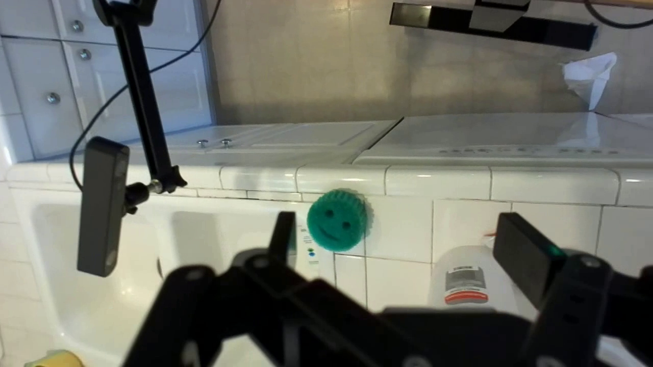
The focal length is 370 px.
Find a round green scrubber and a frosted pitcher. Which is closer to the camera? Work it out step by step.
Round green scrubber: pixel (336, 220), depth ≈ 61.3 cm
Frosted pitcher: pixel (475, 285), depth ≈ 47.6 cm
Comparison: 47.6 < 61.3
Closer to the camera: frosted pitcher
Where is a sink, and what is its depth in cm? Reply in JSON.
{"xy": [92, 301], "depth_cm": 114.8}
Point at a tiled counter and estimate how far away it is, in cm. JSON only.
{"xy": [398, 229], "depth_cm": 62.5}
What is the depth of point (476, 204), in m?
0.57
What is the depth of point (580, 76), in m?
1.25
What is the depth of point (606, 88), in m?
1.24
